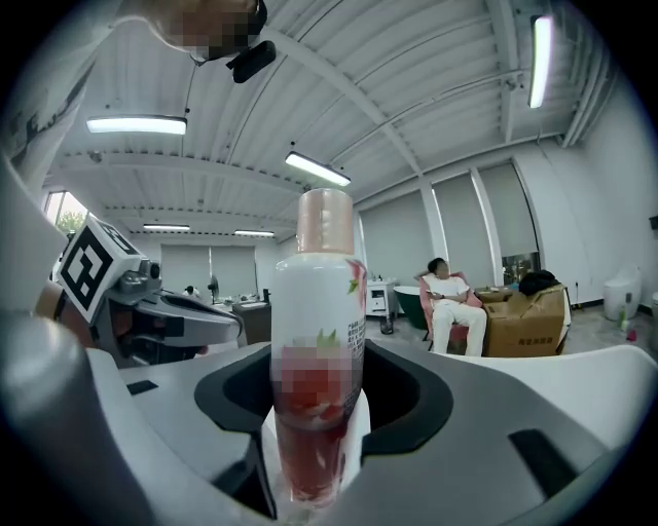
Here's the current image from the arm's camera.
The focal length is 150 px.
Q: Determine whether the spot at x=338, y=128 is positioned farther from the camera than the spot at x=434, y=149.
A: No.
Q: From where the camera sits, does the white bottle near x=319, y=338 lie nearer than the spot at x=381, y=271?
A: Yes.
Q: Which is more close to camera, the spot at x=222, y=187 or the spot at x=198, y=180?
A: The spot at x=198, y=180.
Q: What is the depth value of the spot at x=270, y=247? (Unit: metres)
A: 5.27 meters.
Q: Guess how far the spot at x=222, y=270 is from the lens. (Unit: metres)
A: 4.67 meters.
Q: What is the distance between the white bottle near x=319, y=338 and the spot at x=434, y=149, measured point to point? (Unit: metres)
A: 3.27 meters.
